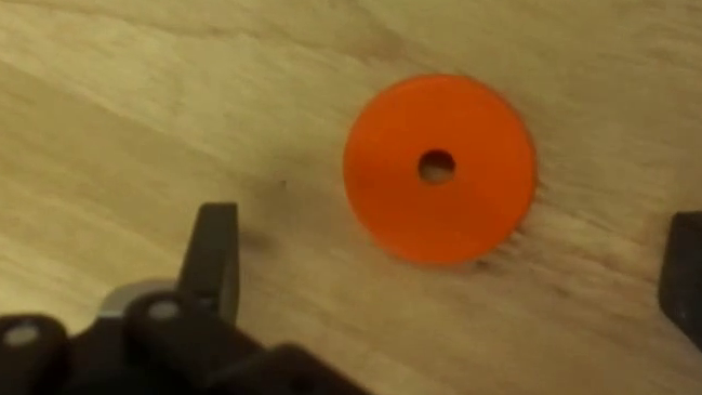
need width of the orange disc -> The real width of the orange disc is roughly 3.6 cm.
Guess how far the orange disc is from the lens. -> Seen from the camera, the orange disc lies at a depth of 15.4 cm.
